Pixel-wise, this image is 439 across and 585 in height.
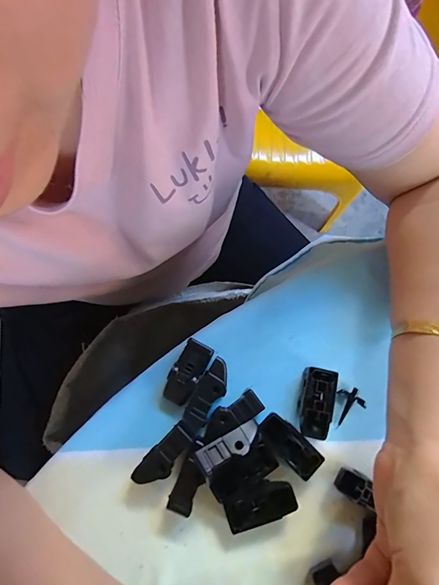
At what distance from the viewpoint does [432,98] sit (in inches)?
8.85

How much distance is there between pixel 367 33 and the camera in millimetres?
187

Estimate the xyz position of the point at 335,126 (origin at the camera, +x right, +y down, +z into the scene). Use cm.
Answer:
(7.2, -10.3, 22.4)

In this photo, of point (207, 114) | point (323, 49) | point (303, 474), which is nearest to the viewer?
point (323, 49)

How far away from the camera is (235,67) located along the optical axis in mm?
192

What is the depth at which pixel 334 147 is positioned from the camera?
0.245 meters

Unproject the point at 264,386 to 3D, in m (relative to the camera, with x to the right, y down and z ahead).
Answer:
(0.035, 0.073, 0.279)

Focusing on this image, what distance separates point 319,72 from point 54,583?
1.046 feet

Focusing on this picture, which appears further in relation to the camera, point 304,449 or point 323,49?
point 304,449

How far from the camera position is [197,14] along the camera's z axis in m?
0.170

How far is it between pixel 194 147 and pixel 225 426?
18.8 cm

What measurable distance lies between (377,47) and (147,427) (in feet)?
0.935

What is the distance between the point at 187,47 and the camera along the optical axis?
0.183m

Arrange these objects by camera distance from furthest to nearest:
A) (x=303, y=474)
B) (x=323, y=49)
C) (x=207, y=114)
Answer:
(x=303, y=474)
(x=207, y=114)
(x=323, y=49)

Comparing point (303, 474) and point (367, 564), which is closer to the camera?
point (367, 564)

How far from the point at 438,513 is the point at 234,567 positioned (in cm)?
15.5

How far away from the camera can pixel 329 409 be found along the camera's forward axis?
0.258 meters

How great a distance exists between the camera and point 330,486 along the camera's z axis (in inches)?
10.50

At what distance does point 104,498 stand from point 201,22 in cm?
30.3

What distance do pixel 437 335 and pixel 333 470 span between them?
12.9 centimetres

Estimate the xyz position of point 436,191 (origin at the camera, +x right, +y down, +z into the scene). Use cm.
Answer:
(14.8, -6.9, 24.5)

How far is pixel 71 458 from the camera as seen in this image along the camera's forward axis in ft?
0.884

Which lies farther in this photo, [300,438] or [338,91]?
[300,438]
